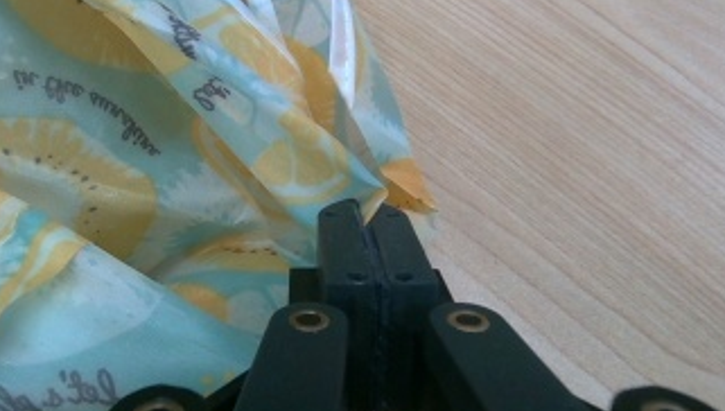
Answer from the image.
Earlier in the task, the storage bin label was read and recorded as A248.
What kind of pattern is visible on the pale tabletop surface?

A wood grain pattern

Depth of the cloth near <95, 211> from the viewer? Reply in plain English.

4.2 inches from the camera.

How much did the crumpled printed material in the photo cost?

The price of the material cannot be determined from the photo.

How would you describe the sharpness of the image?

Somewhat soft and slightly blurry

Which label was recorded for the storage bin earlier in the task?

The recorded storage bin label was A248.

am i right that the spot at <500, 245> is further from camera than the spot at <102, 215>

yes

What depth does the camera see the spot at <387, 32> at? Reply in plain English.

It's roughly 6.6 inches from the lens.

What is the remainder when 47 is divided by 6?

The remainder when 47 is divided by 6 is 5.

